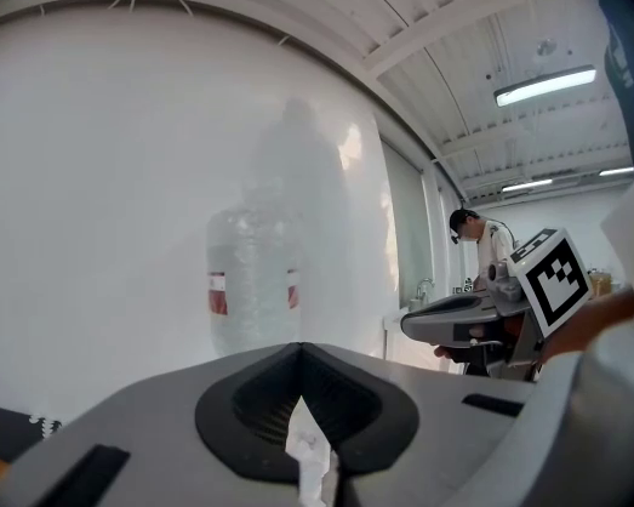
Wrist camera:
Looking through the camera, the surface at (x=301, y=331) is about 72 cm away.
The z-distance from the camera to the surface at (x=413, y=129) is 183 cm.
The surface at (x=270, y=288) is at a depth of 40 cm.
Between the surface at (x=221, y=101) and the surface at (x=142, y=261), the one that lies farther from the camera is the surface at (x=221, y=101).
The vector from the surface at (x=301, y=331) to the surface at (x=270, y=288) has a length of 41 cm.
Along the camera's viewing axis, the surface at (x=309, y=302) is 77 cm out.
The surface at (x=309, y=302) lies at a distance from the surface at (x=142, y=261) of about 63 cm.
